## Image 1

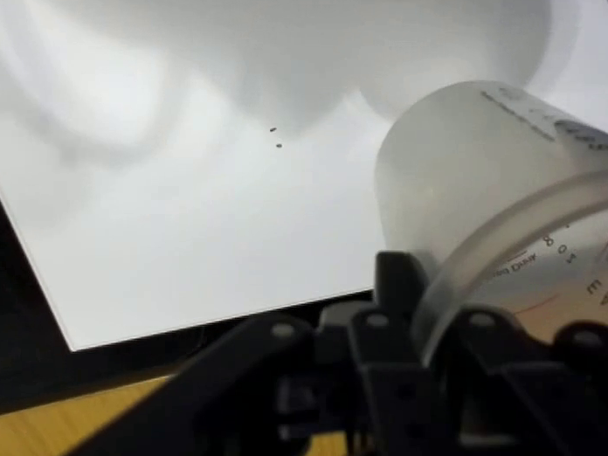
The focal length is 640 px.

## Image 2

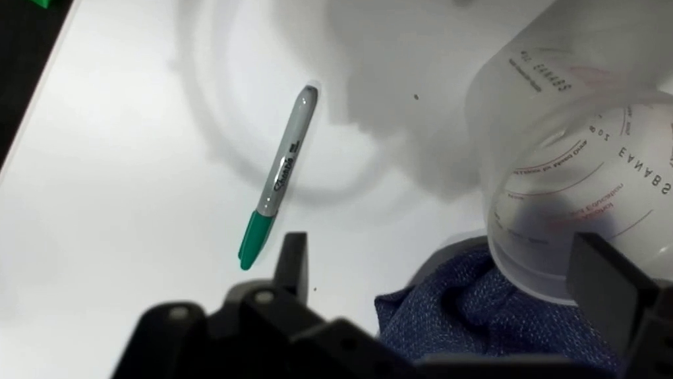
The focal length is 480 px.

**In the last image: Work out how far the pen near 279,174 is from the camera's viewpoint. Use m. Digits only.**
0.301

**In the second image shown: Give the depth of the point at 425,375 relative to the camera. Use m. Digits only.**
0.081

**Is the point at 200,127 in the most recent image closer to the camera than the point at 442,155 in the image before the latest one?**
no

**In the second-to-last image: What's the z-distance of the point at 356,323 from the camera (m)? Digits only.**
0.129

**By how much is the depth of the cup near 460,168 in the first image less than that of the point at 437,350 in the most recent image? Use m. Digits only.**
0.152

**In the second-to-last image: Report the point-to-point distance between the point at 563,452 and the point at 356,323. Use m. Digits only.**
0.050

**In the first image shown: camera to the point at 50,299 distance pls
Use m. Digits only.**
0.383

